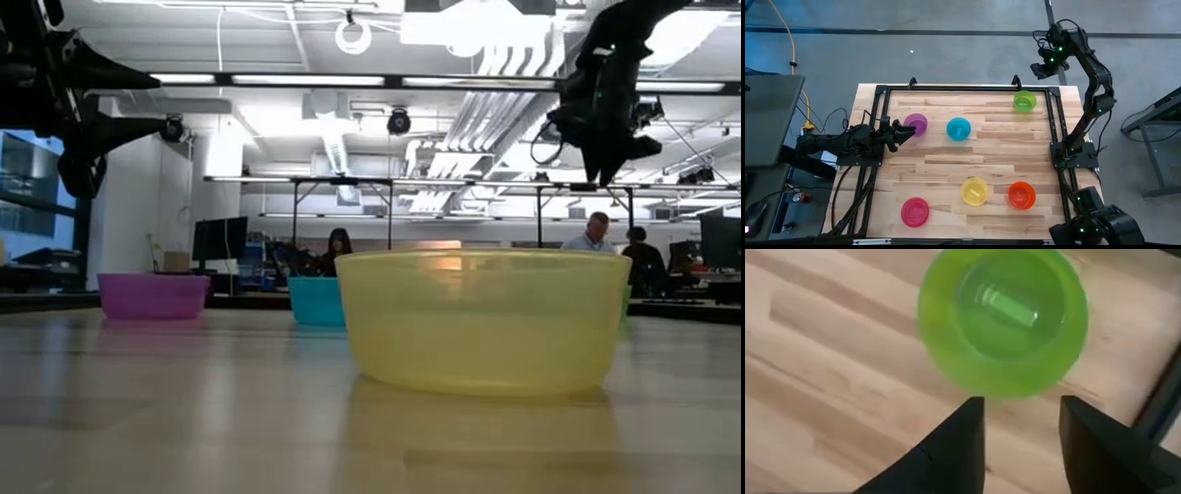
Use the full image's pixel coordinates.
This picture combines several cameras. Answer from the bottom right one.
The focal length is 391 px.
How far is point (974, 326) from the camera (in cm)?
32.4
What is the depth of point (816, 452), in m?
0.400
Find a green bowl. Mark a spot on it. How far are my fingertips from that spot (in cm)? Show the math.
Where the fingertips would meet: pixel (1028, 412), depth: about 10.9 cm
Green bowl: pixel (1002, 326), depth: about 31.9 cm
Forward = object depth - fingertip depth = 31.9 - 10.9 = 21.0 cm
Right of the fingertips: about 0.0 cm
Down from the fingertips: about -3.4 cm
Distance = sqrt(forward^2 + right^2 + down^2) = sqrt(21.0^2 + 0.0^2 + (-3.4)^2) = 21.3 cm
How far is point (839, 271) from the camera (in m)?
0.338
